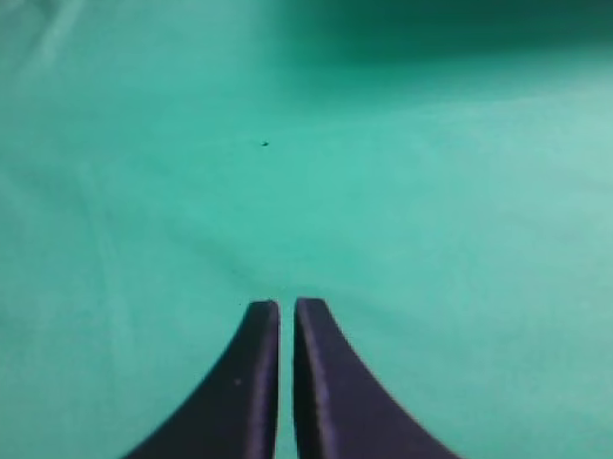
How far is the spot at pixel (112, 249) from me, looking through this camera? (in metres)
Approximately 0.324 m.
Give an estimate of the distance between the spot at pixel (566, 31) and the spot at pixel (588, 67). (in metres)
Approximately 0.057 m.
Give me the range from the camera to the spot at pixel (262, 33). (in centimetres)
Roughly 50.3 cm from the viewpoint.
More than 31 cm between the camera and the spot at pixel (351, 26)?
Yes
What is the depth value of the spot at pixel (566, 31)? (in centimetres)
Around 45.4 cm.
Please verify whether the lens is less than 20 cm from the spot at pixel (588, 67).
No
